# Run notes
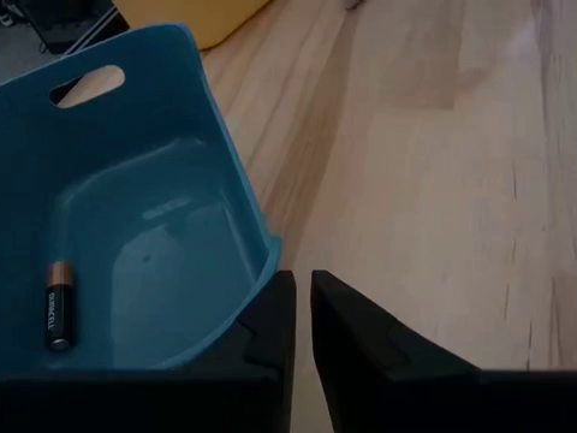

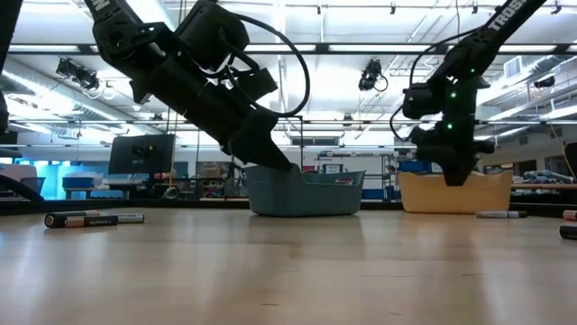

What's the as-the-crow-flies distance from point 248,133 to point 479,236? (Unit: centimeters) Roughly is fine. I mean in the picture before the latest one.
About 16 centimetres apart.
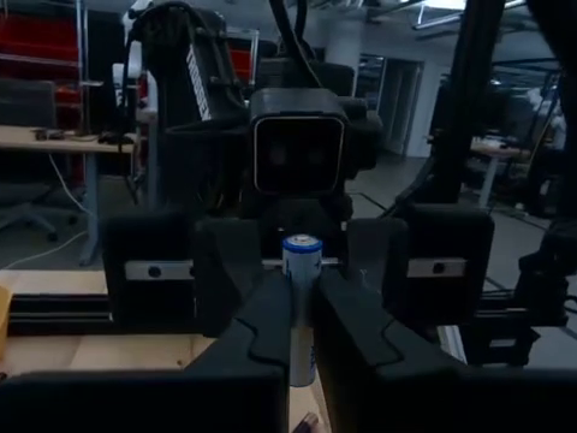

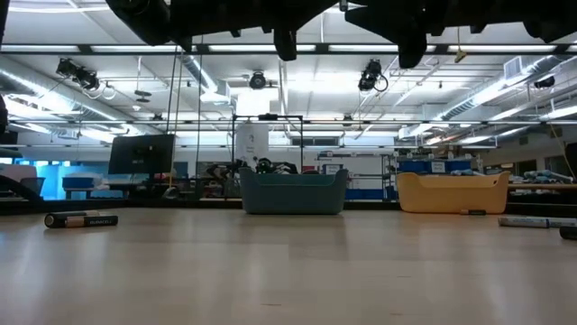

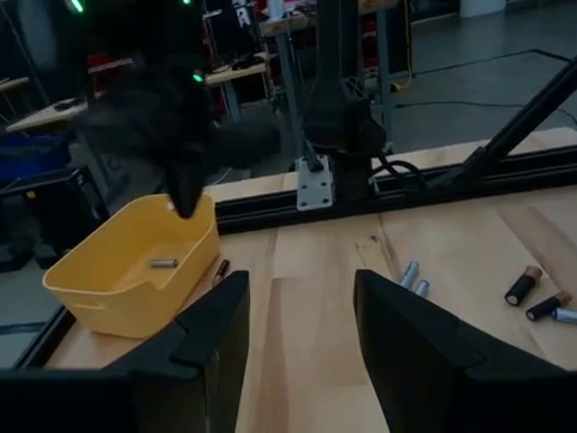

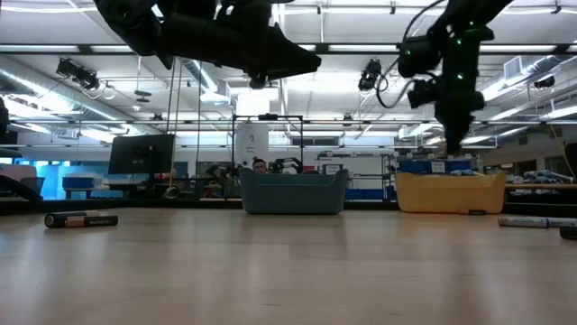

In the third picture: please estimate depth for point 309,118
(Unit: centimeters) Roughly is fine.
It's 18 centimetres away.
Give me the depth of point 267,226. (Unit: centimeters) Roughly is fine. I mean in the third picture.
It's roughly 20 centimetres from the lens.
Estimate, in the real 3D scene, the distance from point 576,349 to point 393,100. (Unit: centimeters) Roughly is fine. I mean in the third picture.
Roughly 407 centimetres in a straight line.
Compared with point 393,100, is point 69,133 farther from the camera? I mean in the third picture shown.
no
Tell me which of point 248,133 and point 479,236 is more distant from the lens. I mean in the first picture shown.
That would be point 248,133.
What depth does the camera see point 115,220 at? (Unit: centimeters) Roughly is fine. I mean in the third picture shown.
Depth: 18 centimetres.
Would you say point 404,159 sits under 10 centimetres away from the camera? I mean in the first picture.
no
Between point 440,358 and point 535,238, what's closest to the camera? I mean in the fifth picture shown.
point 440,358
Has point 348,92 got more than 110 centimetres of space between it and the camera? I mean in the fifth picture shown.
no
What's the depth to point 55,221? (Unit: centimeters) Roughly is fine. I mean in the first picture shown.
It's about 24 centimetres away.
